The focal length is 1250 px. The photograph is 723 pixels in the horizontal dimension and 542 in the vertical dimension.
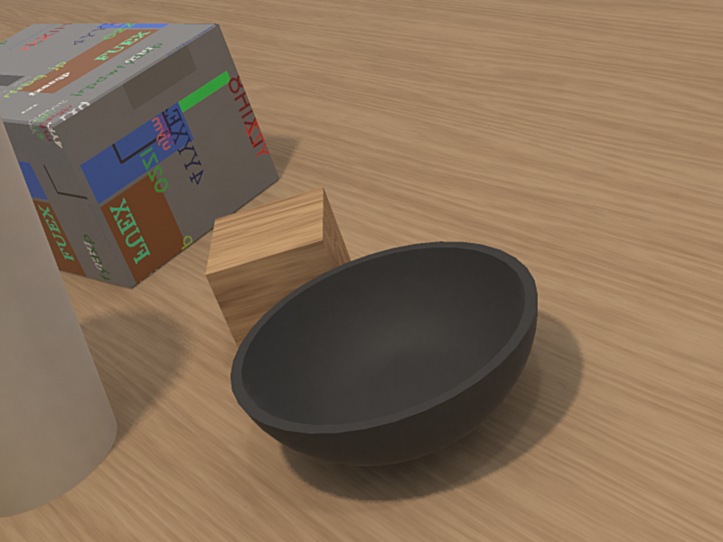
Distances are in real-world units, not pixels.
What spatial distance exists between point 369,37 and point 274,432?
0.336m

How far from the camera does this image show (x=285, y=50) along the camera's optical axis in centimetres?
61.9

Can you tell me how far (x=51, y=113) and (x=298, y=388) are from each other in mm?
152

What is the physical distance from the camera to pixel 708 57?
17.91 inches

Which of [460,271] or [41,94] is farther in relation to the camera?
[41,94]

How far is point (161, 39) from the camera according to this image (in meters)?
0.457

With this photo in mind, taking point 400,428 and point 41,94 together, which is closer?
point 400,428

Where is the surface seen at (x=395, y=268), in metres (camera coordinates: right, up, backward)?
(0.009, 0.001, -0.347)

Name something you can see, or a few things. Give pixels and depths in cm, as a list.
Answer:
- bowl [389,352]: 34.4 cm

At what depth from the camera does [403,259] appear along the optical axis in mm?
346

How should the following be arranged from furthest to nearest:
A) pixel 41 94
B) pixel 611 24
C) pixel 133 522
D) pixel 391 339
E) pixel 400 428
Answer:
pixel 611 24, pixel 41 94, pixel 391 339, pixel 133 522, pixel 400 428

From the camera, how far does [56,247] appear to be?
0.466 metres

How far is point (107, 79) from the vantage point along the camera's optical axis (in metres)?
0.436

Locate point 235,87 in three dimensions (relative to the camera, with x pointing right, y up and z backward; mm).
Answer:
(-47, 68, -462)

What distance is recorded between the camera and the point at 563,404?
30.9cm

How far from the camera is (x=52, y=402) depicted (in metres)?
0.335

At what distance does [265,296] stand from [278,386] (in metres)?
0.036

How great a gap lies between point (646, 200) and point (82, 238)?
0.198 meters
